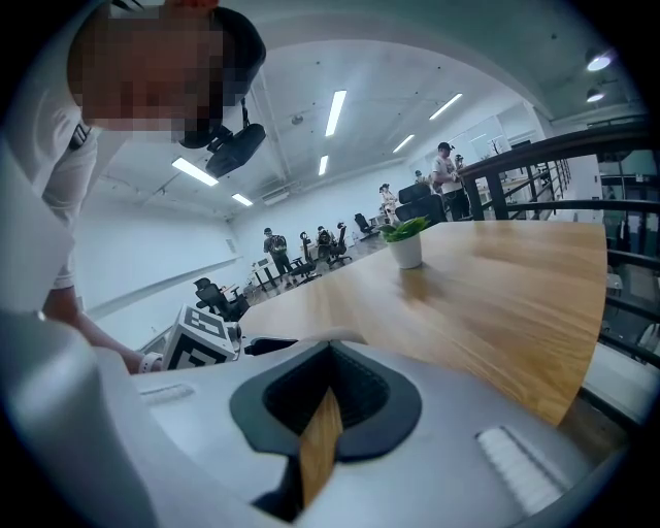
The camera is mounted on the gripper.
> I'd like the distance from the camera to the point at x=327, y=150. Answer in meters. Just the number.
4.418
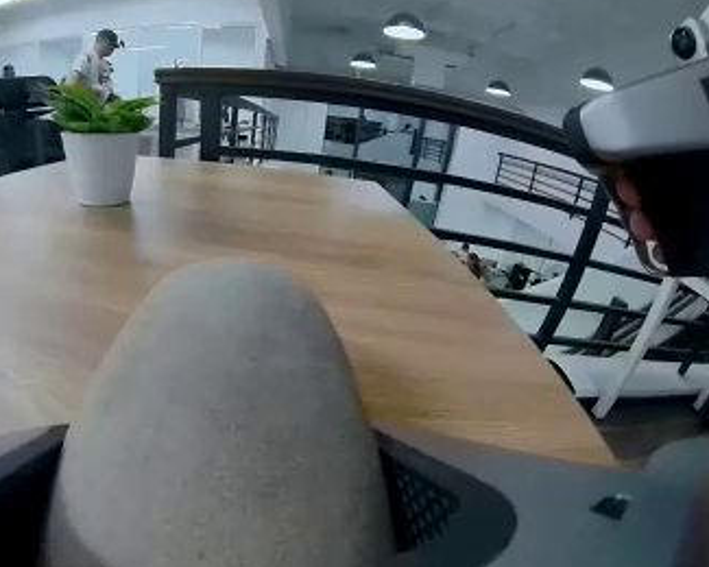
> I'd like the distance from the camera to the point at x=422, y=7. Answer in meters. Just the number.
5.011
